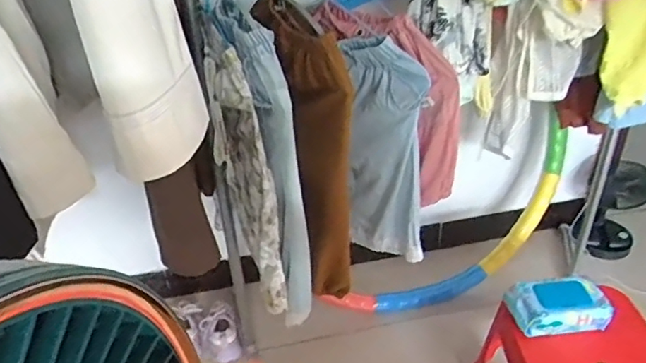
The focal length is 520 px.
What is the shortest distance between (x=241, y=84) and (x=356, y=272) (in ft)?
2.970

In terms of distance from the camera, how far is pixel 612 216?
1.572 m

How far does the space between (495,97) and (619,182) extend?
22.51 inches

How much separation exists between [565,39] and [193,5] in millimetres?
644

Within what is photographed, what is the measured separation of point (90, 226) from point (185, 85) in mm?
855

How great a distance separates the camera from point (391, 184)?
937 mm

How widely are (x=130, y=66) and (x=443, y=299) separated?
3.395 ft

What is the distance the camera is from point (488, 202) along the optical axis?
4.918ft

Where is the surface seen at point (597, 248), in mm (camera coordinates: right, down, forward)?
(786, 193, 1483)

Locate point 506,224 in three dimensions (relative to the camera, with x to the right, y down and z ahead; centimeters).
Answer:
(56.1, 13.3, 158.6)

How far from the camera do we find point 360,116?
34.67 inches

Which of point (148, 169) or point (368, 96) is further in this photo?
point (368, 96)

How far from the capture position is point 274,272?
2.884 ft

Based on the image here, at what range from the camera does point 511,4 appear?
920 millimetres

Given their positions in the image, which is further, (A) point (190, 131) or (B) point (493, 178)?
(B) point (493, 178)

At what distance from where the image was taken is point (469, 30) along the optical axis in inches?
35.75

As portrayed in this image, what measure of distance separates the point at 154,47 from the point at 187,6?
221mm

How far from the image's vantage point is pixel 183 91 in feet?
2.168

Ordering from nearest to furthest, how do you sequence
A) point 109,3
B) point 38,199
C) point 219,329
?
point 109,3 < point 38,199 < point 219,329

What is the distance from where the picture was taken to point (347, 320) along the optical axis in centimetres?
132.8

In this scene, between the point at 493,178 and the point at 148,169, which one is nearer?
the point at 148,169

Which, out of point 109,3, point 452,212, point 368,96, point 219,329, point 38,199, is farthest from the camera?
point 452,212

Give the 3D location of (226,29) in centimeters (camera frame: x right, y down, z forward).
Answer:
(-15.4, -24.3, 83.4)
